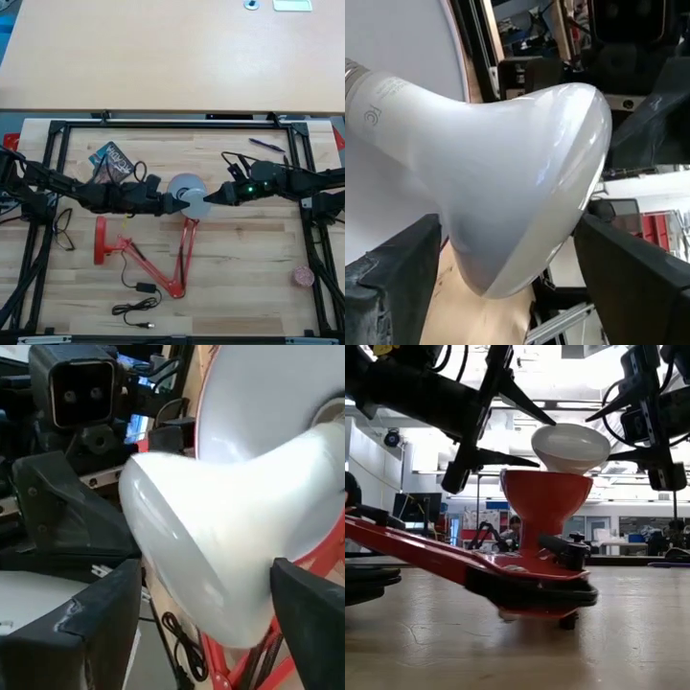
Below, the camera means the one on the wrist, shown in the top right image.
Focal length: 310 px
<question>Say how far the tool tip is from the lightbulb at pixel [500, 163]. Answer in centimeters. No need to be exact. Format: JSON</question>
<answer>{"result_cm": 3}</answer>
